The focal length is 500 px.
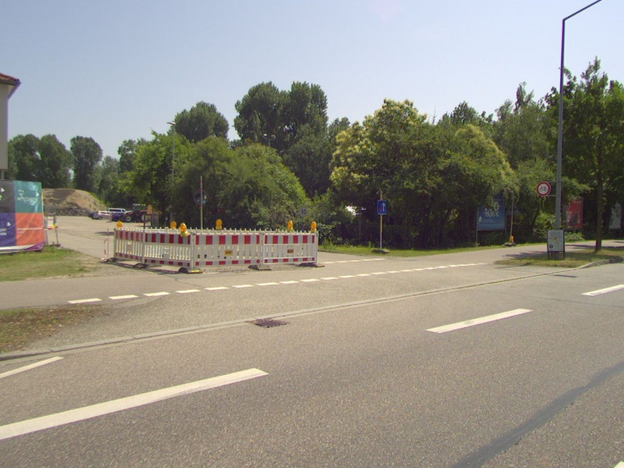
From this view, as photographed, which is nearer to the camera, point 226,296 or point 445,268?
point 226,296

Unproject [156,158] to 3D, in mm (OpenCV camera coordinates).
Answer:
(-12275, -5752, 38595)

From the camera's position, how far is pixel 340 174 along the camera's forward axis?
29.0 m

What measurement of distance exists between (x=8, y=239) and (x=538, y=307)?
16.8 m

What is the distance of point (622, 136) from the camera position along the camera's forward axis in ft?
78.0

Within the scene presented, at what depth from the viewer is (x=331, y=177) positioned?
2975 cm

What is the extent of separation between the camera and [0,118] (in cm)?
2548

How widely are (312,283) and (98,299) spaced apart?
4880mm

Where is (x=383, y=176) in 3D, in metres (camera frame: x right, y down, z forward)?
(4.09, -3.23, 28.65)

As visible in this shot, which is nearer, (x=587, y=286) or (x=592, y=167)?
(x=587, y=286)

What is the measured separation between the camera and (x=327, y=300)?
9461 mm

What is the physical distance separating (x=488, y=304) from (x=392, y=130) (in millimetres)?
20947

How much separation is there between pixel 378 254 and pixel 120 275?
11.6 meters

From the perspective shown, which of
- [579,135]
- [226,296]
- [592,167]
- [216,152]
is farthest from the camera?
[216,152]

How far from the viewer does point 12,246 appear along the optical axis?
17.2 metres

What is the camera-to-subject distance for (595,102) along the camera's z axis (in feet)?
74.7

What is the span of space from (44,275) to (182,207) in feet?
80.7

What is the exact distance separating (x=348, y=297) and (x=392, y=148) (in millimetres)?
19711

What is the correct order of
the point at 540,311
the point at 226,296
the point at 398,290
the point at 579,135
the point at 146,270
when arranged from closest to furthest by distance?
the point at 540,311, the point at 226,296, the point at 398,290, the point at 146,270, the point at 579,135

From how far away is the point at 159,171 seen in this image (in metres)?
40.1

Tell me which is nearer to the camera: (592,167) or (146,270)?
(146,270)

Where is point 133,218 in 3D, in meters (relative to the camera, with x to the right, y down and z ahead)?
(-25.83, -2.25, 70.56)

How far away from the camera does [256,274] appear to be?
518 inches
